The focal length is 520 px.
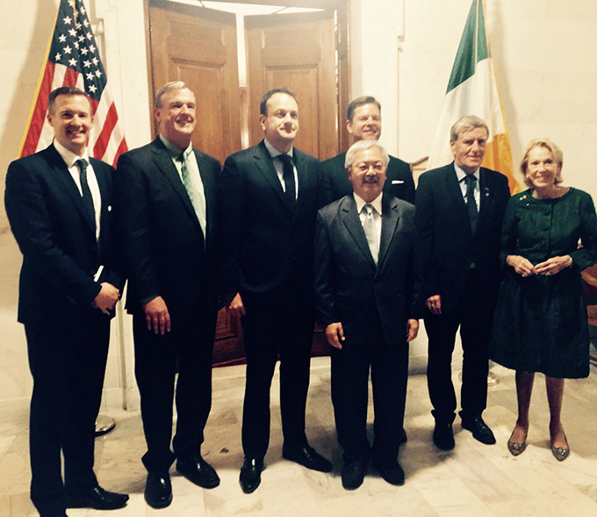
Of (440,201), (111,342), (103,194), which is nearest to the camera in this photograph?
(103,194)

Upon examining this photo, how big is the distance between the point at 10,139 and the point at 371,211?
7.04 feet

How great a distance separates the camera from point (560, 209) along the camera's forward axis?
2449mm

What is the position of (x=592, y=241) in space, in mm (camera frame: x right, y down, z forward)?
(1374, -78, 2447)

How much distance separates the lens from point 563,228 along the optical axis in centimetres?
243

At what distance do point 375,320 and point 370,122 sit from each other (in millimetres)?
959

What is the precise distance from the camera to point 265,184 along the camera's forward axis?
2223 mm

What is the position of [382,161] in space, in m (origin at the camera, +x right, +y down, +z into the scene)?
(0.35, -0.41, 2.19)

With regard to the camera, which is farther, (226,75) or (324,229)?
(226,75)

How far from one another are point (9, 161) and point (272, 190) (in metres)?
1.76

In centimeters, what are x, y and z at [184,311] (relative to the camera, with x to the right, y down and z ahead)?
(-47, 22, 217)

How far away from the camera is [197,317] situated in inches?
88.5

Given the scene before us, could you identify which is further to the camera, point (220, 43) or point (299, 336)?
point (220, 43)

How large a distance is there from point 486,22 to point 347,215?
2290 millimetres

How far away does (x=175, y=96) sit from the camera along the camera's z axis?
2.09m

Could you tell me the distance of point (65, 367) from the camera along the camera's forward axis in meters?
1.99

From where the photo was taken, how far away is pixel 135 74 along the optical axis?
310 centimetres

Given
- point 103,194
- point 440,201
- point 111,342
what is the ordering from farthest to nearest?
point 111,342 > point 440,201 > point 103,194

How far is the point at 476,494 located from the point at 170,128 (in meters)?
2.01

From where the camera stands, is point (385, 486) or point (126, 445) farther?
point (126, 445)

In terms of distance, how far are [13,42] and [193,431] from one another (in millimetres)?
2367

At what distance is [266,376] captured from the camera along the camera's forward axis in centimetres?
236

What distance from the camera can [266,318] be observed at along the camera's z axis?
7.49ft
